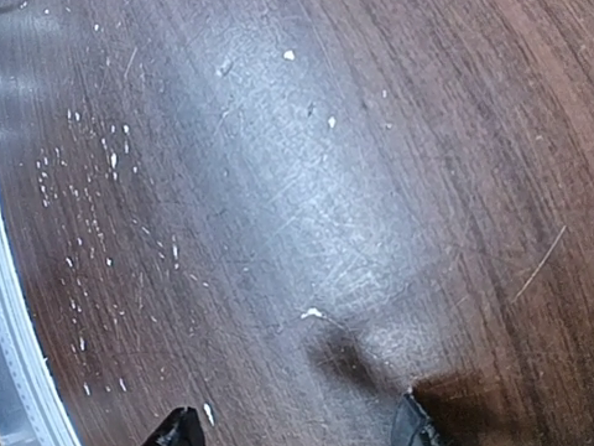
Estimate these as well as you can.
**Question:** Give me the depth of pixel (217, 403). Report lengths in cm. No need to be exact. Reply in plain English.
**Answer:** The z-distance from the camera to pixel (217, 403) is 14 cm.

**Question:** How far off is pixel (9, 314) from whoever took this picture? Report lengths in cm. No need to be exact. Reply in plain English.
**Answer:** In camera coordinates, pixel (9, 314) has a depth of 29 cm.

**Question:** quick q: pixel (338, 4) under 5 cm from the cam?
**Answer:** No.

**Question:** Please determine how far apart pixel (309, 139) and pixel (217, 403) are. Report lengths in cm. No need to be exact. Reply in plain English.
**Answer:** Pixel (309, 139) and pixel (217, 403) are 10 cm apart.

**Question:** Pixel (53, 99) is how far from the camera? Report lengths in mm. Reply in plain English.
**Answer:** Seen from the camera, pixel (53, 99) lies at a depth of 187 mm.

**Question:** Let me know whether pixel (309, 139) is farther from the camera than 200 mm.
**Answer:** No.

